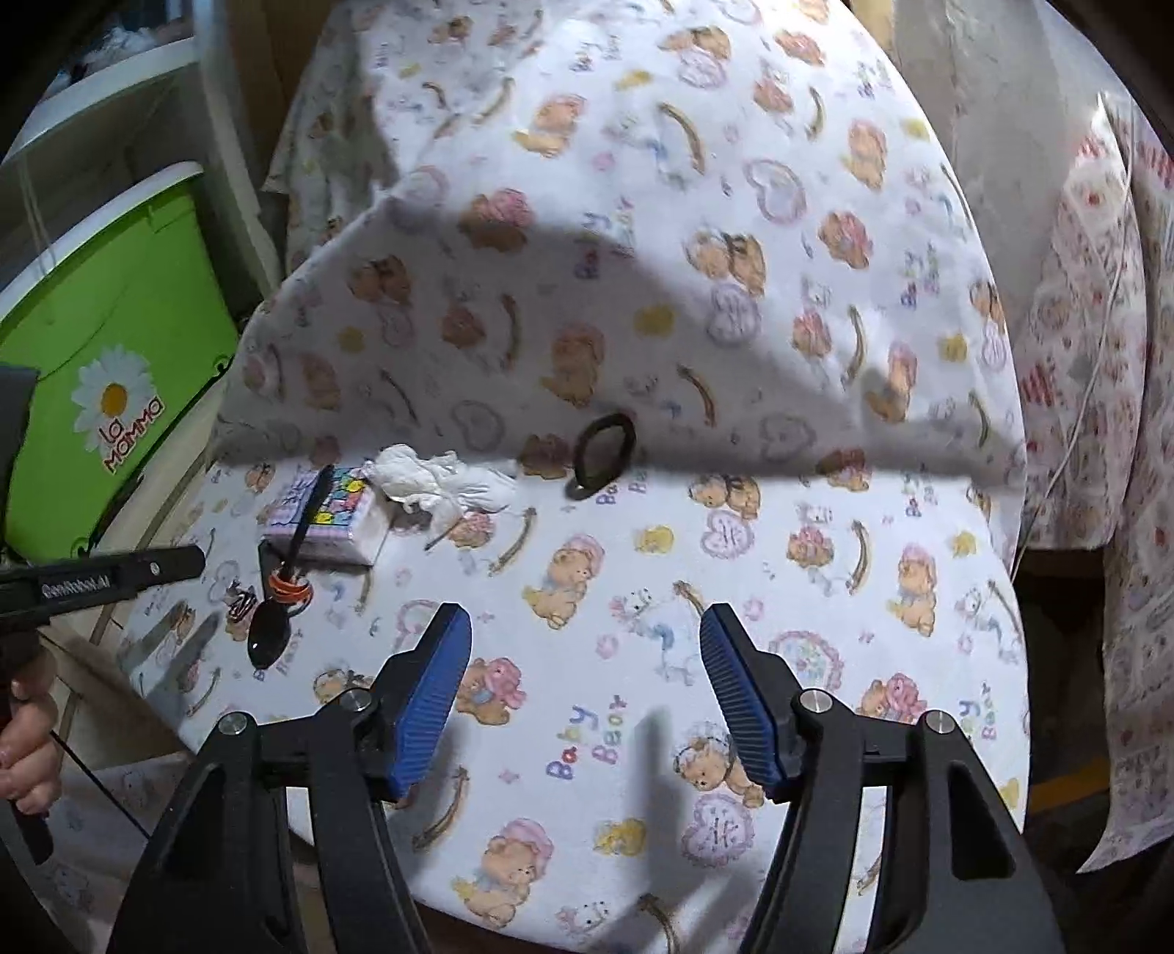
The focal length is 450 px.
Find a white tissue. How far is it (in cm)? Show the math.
Location: (442, 485)
Endpoints: (430, 536), (442, 455)
Apparent span = √((442 − 430)² + (536 − 455)²) = 82 px
Physical span ≈ 4.3 cm
Depth = focal length × physical span ÷ apparent span = 450 × 4.3 ÷ 82 = 23.6 cm
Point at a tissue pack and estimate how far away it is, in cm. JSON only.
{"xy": [348, 531], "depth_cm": 20.2}
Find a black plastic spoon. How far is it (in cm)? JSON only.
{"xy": [271, 617], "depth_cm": 18.9}
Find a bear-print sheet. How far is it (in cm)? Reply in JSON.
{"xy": [698, 220], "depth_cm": 16.0}
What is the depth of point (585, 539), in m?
0.21
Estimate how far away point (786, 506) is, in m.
0.21
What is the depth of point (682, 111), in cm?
14.5
